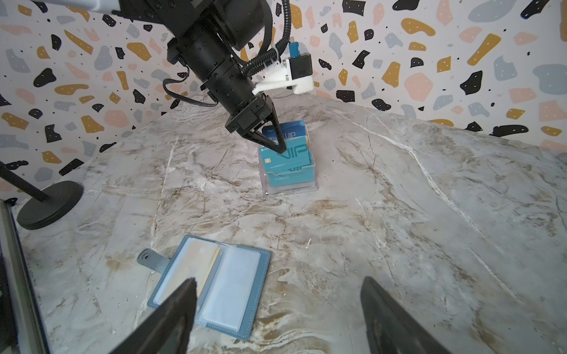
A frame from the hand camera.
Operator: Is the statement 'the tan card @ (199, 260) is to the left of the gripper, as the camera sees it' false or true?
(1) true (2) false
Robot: (1)
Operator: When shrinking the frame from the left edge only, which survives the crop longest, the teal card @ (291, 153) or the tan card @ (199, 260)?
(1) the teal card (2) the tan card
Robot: (1)
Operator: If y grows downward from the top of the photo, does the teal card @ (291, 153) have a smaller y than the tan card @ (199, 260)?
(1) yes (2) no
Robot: (1)
